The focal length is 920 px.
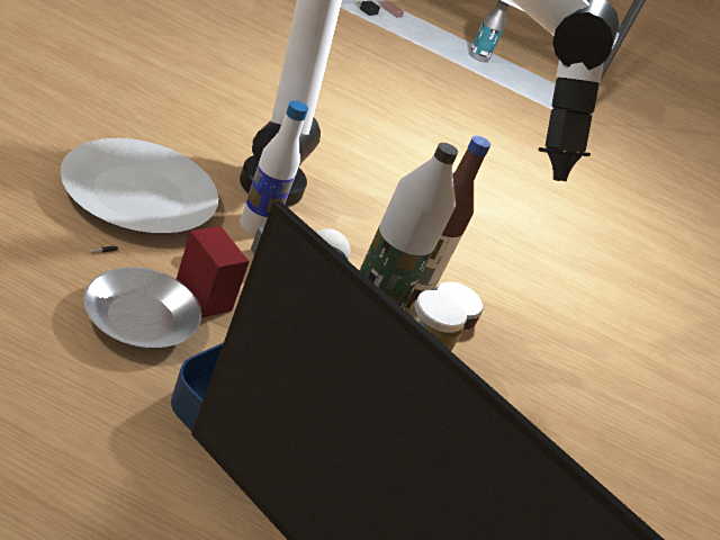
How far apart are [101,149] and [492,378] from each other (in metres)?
0.73

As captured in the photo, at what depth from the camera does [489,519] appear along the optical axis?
741 millimetres

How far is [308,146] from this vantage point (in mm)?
1535

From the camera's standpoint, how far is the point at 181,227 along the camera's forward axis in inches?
55.32

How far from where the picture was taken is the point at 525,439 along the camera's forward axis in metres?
0.69

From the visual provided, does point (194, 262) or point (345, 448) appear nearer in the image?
point (345, 448)

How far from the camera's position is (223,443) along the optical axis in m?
0.95

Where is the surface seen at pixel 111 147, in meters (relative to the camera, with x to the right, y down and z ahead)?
(-0.407, -0.200, 1.509)

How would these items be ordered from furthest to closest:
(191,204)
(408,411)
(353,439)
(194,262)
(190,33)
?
(190,33) > (191,204) > (194,262) > (353,439) > (408,411)

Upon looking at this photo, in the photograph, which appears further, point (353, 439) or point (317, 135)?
point (317, 135)

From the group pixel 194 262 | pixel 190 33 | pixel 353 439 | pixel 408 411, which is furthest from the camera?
pixel 190 33

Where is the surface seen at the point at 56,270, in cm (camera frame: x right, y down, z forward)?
(-42.0, 0.1, 127.2)

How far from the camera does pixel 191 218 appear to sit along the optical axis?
1441 millimetres

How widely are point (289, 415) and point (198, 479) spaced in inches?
10.64

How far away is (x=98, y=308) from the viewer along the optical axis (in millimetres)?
1226

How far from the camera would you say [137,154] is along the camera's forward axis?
152.7 cm

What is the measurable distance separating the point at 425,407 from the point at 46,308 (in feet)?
2.15

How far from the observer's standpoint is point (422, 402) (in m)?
0.75

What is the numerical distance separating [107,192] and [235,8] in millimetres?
858

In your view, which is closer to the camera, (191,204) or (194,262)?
(194,262)

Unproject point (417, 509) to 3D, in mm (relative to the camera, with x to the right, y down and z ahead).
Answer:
(50, 206, 792)

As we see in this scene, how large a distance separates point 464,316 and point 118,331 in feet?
1.57

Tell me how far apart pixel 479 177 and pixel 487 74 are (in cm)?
52.8
